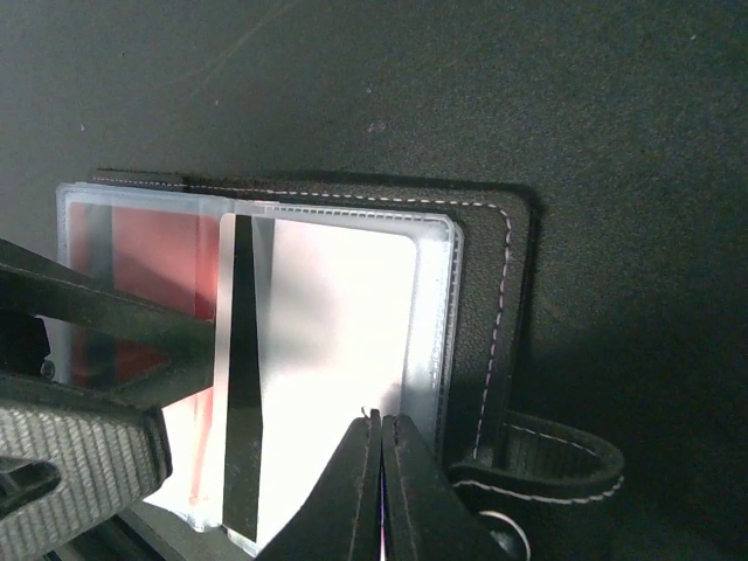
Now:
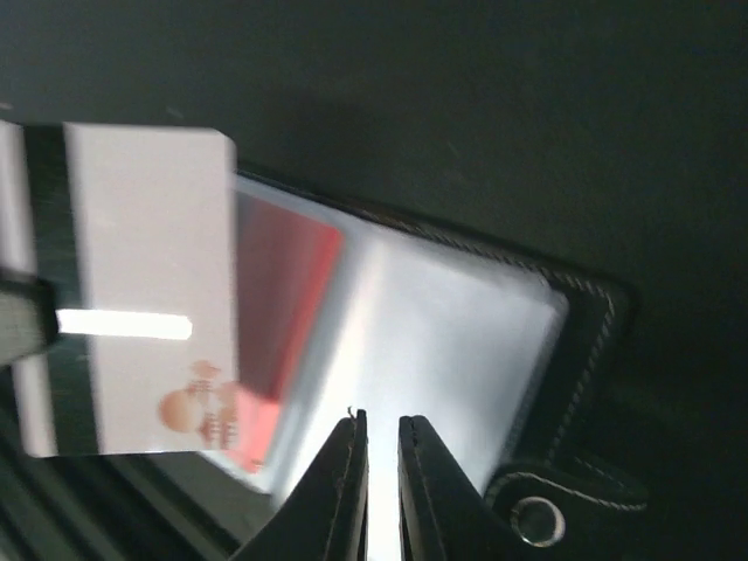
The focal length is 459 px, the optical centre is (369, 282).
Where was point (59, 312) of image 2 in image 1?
out of view
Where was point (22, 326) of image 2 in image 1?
out of view
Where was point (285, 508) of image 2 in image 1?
on the gripper
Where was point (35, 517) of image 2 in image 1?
out of view
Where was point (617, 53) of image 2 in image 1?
out of view
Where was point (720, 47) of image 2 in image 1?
out of view
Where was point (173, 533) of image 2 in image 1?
out of view
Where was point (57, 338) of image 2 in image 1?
out of view
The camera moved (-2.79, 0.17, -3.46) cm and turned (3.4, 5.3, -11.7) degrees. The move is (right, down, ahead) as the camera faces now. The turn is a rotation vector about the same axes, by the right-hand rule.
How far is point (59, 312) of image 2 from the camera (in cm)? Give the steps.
Same point in image 1: out of view, so can't triangulate
Depth by eye ~ 11.2 cm
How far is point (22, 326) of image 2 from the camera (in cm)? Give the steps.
Same point in image 1: out of view, so can't triangulate
Depth by eye ~ 10.7 cm
